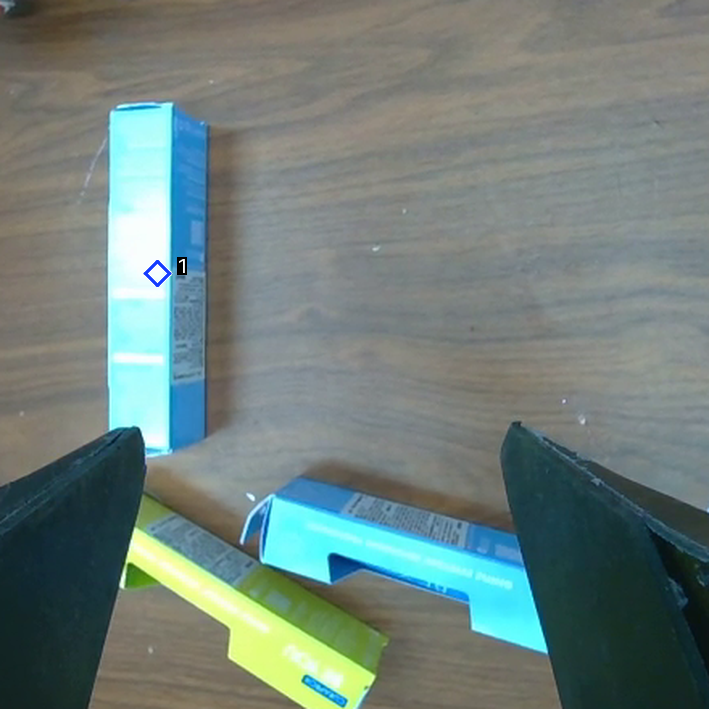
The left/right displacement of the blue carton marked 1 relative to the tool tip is 7.6cm to the left.
